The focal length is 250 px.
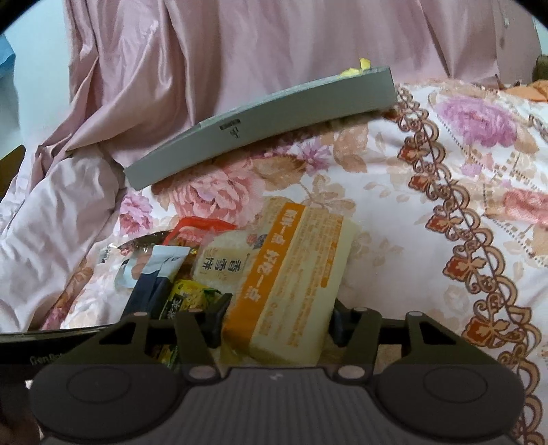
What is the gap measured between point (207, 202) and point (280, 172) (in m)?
0.106

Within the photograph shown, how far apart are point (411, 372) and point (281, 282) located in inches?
2.98

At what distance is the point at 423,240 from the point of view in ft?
0.564

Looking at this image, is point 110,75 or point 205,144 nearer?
point 205,144

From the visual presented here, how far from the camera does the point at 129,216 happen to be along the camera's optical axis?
1.204ft

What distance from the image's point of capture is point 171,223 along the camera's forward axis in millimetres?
340

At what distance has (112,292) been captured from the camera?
26.2 cm

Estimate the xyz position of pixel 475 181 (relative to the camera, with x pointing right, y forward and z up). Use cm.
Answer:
(18.1, 17.5, 5.0)

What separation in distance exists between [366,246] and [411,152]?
11.3cm

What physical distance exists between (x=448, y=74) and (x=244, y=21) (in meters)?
0.480

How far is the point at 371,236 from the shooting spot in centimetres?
19.7

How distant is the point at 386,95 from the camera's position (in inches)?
7.36

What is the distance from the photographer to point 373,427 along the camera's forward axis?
0.036 metres

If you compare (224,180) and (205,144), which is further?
(224,180)

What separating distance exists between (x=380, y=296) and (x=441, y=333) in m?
0.089

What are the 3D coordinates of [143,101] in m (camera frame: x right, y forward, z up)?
(-0.257, 0.386, 0.259)

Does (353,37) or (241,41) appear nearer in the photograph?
(353,37)

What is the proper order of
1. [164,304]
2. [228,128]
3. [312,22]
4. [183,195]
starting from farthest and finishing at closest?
1. [312,22]
2. [183,195]
3. [228,128]
4. [164,304]

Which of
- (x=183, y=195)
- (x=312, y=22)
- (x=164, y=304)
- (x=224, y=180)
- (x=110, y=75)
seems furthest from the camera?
(x=110, y=75)

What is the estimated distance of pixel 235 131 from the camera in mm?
235

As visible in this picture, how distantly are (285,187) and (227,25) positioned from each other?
48.1 cm

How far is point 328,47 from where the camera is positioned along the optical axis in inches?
16.18

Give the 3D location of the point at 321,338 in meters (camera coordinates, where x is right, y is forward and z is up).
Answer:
(0.020, 0.107, -0.046)
